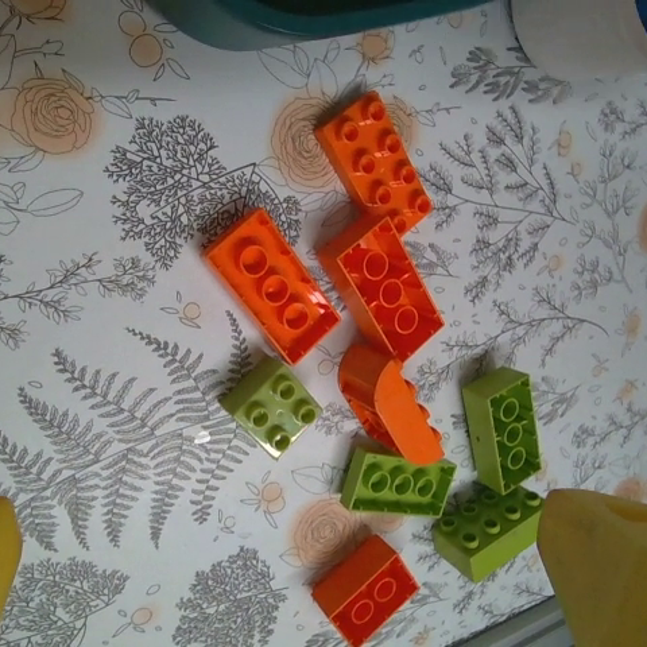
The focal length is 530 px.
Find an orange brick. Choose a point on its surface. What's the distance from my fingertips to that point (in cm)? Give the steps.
Where the fingertips would meet: at (278, 516), depth ≈ 9.4 cm
Orange brick: at (271, 283), depth ≈ 22.8 cm
Ahead = object depth − fingertip depth = 22.8 − 9.4 = 13.4 cm
Right of the fingertips ≈ -0.1 cm
Down from the fingertips ≈ -5.2 cm
Distance = √(ahead² + right² + down²) = √(13.4² + (-0.1)² + (-5.2)²) = 14.4 cm
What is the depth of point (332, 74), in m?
0.230
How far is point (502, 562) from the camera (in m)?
0.290
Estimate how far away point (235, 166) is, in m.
0.220
